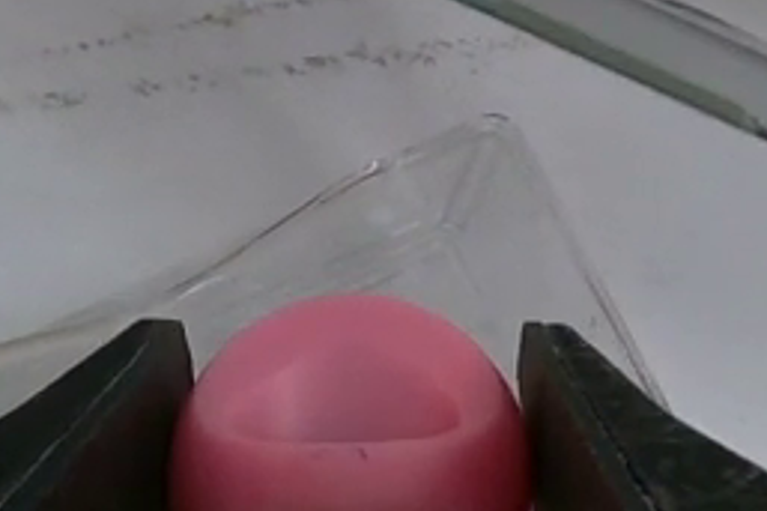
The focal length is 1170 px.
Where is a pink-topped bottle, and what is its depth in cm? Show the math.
Location: (350, 476)
Endpoints: (174, 478), (529, 478)
Span in the image = 529 - 174 = 355 px
Real span ≈ 3.9 cm
Distance = focal length * real span / span in the image = 1170 * 3.9 / 355 = 12.9 cm
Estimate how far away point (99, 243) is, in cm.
28.3
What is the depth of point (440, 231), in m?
0.296
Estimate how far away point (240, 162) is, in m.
0.292
